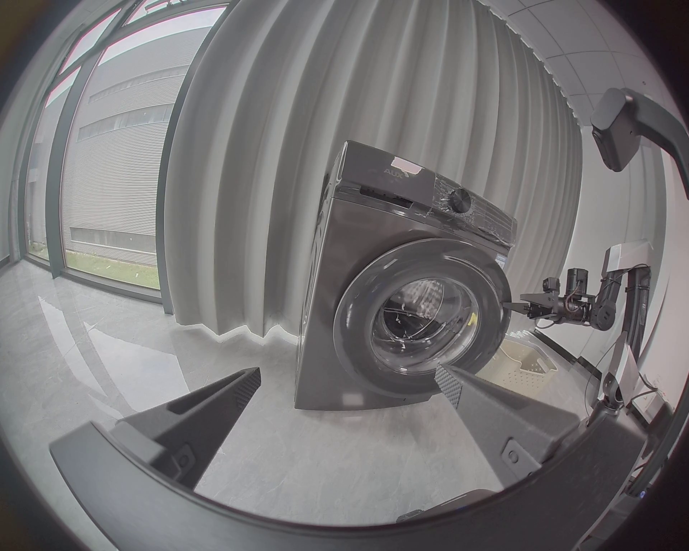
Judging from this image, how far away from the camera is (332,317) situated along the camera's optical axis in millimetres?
451

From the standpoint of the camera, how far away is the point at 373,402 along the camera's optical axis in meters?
0.627

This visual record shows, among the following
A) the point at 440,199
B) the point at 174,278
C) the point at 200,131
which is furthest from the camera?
the point at 174,278

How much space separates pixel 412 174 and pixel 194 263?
2.978 feet

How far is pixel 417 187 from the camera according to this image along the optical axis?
14.29 inches

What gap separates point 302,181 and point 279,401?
2.869 ft

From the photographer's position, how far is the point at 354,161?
32.9cm

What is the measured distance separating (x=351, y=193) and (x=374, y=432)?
30.68 inches

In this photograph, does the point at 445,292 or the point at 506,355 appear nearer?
the point at 445,292

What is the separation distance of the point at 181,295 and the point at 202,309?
0.410ft

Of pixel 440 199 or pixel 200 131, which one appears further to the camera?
pixel 200 131

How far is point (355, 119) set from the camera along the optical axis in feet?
2.074

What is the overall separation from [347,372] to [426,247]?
0.386 meters

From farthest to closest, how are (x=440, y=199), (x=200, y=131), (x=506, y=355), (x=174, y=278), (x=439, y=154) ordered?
(x=439, y=154)
(x=174, y=278)
(x=506, y=355)
(x=200, y=131)
(x=440, y=199)

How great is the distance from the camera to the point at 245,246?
74.5cm

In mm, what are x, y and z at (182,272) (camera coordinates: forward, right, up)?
(687, -736, 13)

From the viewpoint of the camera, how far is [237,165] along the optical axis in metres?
0.590

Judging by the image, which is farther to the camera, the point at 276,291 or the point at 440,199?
the point at 276,291

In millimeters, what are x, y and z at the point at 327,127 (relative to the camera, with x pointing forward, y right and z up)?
(610, -67, 576)

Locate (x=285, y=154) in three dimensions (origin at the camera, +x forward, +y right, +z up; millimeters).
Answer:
(612, -221, 455)

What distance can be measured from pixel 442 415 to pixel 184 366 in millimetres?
1145

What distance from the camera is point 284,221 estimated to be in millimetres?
744

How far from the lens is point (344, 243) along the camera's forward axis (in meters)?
0.390
